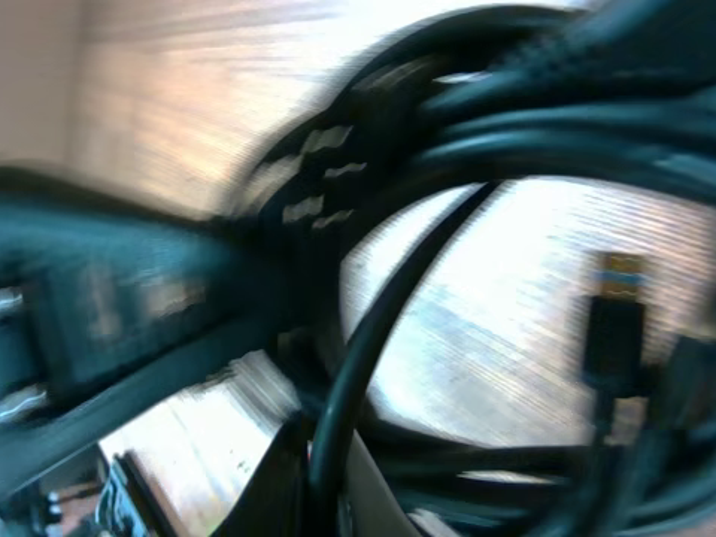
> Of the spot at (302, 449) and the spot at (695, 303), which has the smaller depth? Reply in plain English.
The spot at (302, 449) is closer to the camera.
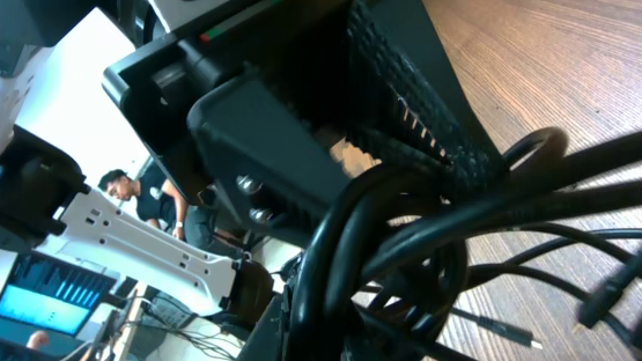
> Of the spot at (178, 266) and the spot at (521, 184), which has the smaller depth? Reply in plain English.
The spot at (521, 184) is closer to the camera.
